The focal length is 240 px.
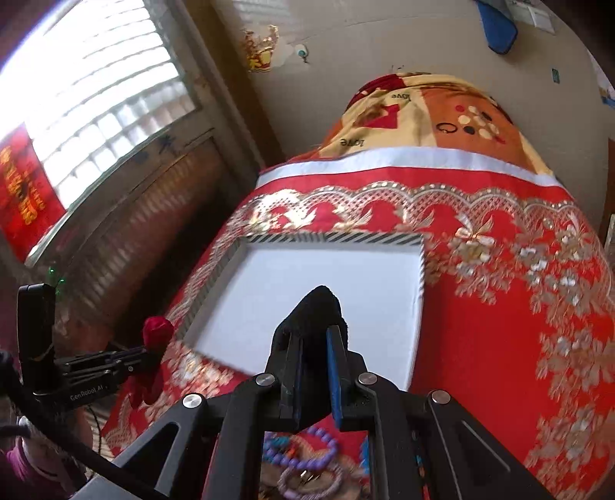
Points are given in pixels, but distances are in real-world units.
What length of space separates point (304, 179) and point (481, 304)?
1.348 ft

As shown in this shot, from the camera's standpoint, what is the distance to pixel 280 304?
340 millimetres

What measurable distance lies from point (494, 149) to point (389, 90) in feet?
1.15

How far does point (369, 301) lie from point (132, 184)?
562 mm

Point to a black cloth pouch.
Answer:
(315, 312)

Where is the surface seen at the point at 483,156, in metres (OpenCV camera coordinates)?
(0.324, -0.217, 0.314)

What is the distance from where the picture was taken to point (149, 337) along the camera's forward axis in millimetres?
194

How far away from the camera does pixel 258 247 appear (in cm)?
43.6

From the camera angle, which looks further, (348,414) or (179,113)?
(179,113)

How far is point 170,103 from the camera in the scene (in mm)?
447

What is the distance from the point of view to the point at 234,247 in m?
0.43

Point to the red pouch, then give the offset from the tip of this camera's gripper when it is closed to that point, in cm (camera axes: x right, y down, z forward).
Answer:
[157,331], offset (-15.5, 2.2, 6.9)

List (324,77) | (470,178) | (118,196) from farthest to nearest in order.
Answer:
(324,77) > (118,196) > (470,178)

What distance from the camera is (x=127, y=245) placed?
0.43 m

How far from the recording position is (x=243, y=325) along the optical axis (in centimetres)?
33.5

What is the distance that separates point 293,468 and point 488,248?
1.235 ft

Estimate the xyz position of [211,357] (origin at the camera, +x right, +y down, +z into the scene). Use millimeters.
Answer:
(-142, 123, 309)

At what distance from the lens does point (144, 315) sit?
1.596 feet

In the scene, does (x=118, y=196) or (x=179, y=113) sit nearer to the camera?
(x=118, y=196)
